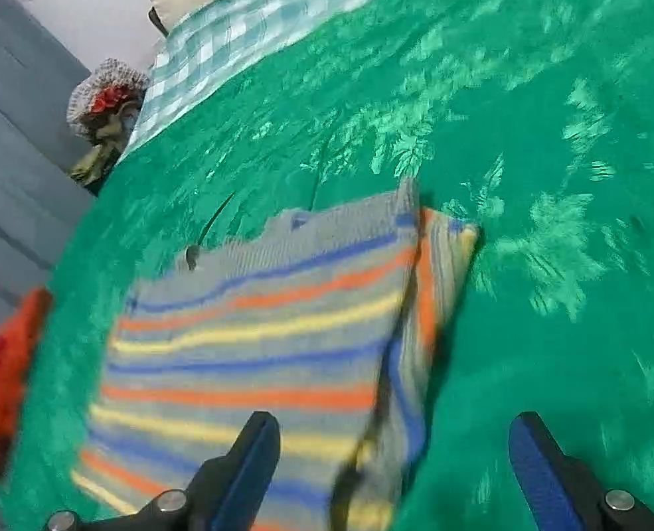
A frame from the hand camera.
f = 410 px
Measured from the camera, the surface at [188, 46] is 147 centimeters away.
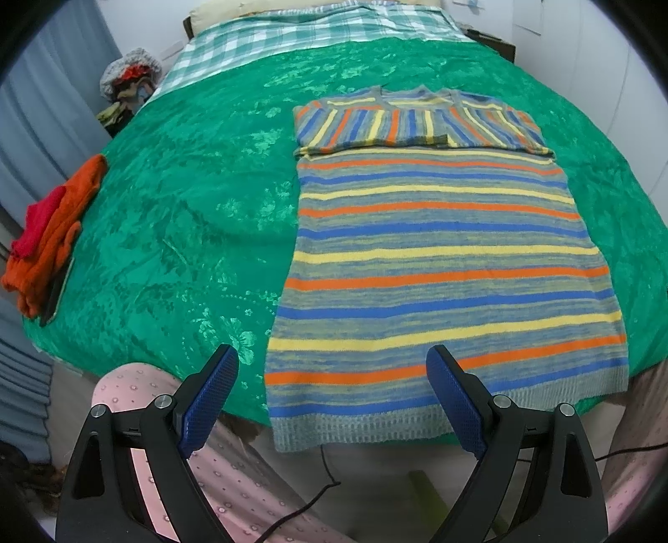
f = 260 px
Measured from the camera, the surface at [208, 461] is 14 centimeters away.
